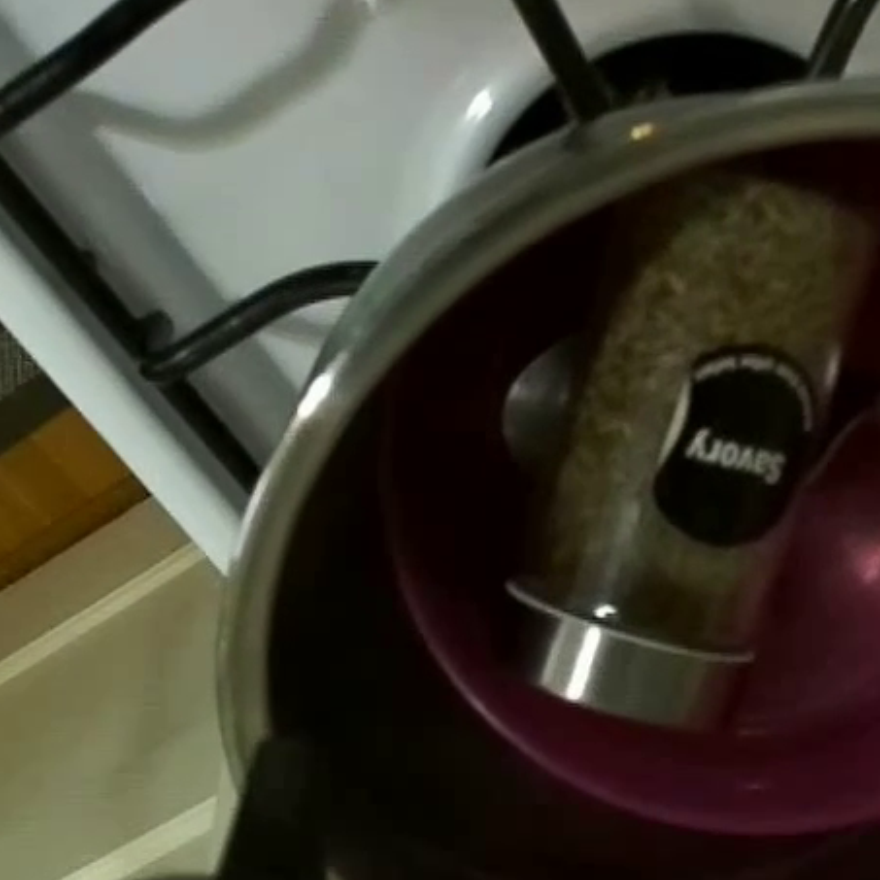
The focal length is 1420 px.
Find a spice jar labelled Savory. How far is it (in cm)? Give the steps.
Pixel: (739, 270)
Edge pixels: (610, 711), (764, 180)
Apparent span = √((764 − 610)² + (711 − 180)²) = 553 px
Physical span ≈ 8.5 cm
Distance from the camera = focal length × physical span / apparent span = 1420 × 8.5 / 553 = 21.8 cm
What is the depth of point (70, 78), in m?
0.260
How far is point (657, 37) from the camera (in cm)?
30.6
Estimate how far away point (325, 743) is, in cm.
24.5
